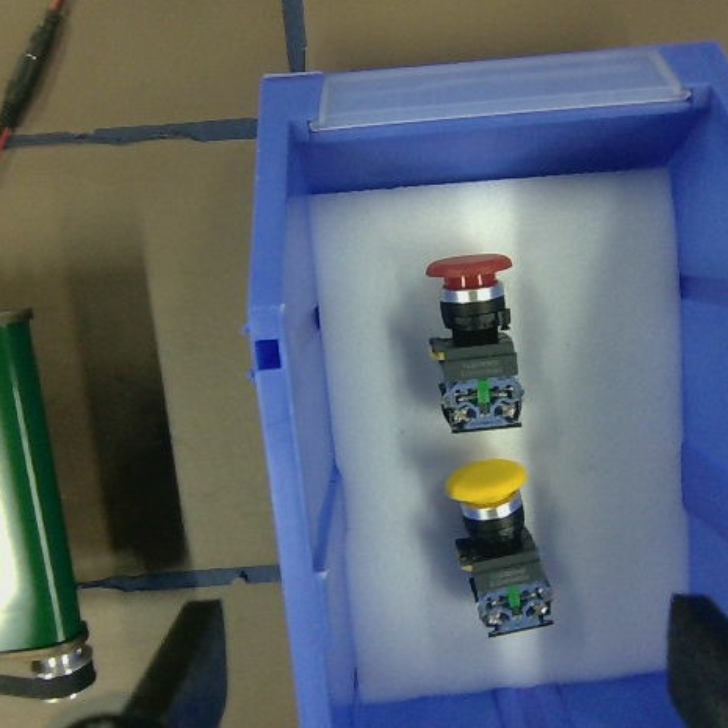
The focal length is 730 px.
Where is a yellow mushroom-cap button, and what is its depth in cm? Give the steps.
Position in the image: (484, 484)
Edge pixels: (446, 482), (523, 482)
Apparent size = 523 - 446 = 77 px
Real size ≈ 3.6 cm
Depth = focal length · real size / apparent size = 730 · 3.6 / 77 = 34.1 cm
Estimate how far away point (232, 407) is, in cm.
39.0
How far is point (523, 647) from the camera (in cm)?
38.0
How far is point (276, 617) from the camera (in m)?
0.41
